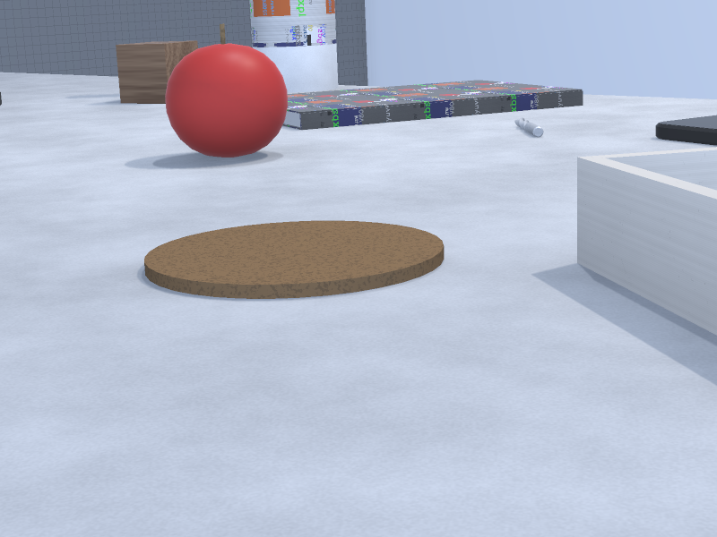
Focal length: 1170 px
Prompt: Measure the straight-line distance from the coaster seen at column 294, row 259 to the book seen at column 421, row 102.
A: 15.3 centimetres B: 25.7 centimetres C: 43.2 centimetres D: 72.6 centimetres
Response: C: 43.2 centimetres

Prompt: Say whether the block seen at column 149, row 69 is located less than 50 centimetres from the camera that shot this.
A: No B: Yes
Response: A: No

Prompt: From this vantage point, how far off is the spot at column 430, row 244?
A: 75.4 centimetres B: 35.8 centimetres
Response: B: 35.8 centimetres

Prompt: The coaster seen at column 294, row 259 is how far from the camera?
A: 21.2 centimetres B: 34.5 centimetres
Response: B: 34.5 centimetres

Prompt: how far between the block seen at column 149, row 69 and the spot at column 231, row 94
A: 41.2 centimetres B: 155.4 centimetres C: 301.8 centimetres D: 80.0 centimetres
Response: A: 41.2 centimetres

